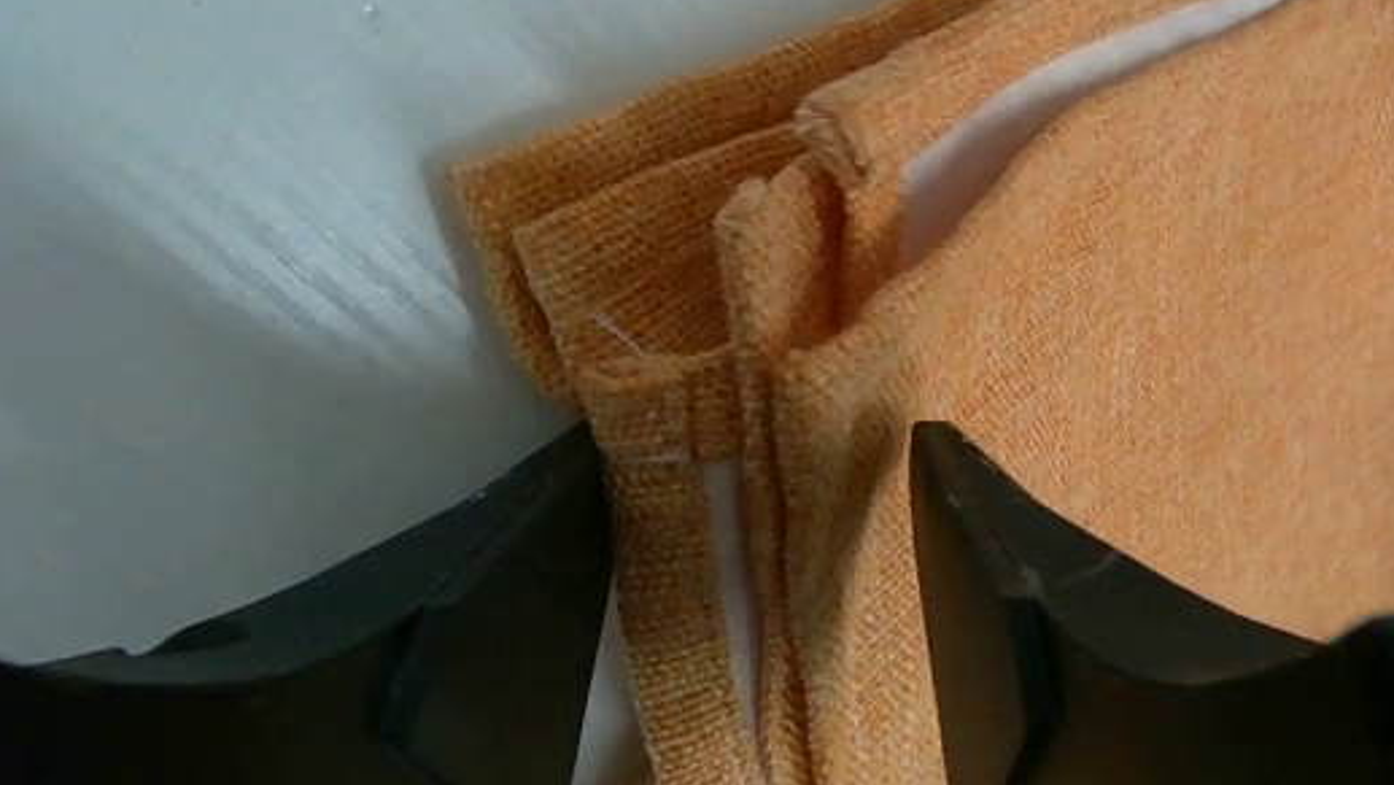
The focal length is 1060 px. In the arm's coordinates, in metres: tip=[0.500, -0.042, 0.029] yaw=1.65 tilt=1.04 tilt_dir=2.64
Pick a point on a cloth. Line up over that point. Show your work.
Cloth: at (1222, 198)
Where the gripper would land: (777, 442)
Error right in the image ≈ 0.105 m
Error up in the image ≈ 0.036 m
Image right, in the arm's axes = (cos(yaw), sin(yaw)) = (cos(1.65), sin(1.65)) = (-0.079, 0.997)
Image up, in the arm's axes = (-sin(yaw), cos(yaw)) = (-0.997, -0.079)
Move = error right × image right + error up × image up = 0.105 × (-0.079, 0.997) + 0.036 × (-0.997, -0.079) = (-0.044, 0.102) m
Target = tip + move = (0.500, -0.042) + (-0.044, 0.102) = (0.456, 0.060) m
Length of the move = √((-0.044)² + 0.102²) = 0.111 m
Lined up to begin with (within 0.02 m)? 0.111 ≥ 0.02, so no
